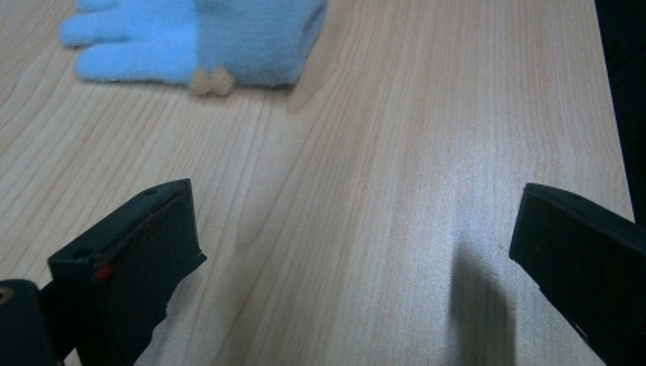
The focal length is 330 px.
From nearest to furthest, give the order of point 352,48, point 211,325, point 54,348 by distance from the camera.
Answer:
1. point 54,348
2. point 211,325
3. point 352,48

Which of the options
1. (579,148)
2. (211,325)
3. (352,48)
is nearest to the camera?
(211,325)

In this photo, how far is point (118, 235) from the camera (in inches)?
2.49

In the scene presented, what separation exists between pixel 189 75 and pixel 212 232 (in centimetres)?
7.0

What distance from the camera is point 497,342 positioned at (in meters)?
0.10

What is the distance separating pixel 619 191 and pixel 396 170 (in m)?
0.08

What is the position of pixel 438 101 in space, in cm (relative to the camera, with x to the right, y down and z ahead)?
(4.8, -3.4, 13.9)

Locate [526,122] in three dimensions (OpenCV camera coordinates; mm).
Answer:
(82, -25, 133)

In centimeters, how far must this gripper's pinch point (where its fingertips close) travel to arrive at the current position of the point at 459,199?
4.0

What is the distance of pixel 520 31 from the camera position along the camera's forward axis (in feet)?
0.52

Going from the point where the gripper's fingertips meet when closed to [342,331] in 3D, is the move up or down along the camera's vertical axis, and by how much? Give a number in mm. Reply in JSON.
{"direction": "down", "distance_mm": 37}

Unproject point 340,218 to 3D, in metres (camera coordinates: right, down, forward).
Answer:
(0.006, 0.012, 0.116)

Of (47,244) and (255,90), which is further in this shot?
(255,90)

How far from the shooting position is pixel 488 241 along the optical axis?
0.11 meters

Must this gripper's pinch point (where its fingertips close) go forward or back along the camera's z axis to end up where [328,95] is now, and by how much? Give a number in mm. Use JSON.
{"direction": "forward", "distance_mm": 28}

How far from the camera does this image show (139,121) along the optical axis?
139 millimetres

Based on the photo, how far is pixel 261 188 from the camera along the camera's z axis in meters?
0.12

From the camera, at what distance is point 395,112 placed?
0.449 ft

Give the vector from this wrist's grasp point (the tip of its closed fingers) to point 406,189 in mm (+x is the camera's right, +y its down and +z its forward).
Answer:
(21, -5, 7)

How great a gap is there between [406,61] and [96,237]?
0.14 metres

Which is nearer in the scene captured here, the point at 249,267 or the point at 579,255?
the point at 579,255

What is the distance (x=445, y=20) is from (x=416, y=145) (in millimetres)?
78

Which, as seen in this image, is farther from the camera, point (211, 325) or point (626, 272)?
point (211, 325)

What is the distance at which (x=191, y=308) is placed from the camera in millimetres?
103

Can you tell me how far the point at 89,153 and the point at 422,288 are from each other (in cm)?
13.6

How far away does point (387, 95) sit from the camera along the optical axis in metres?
0.14

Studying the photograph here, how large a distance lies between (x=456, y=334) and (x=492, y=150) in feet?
0.23
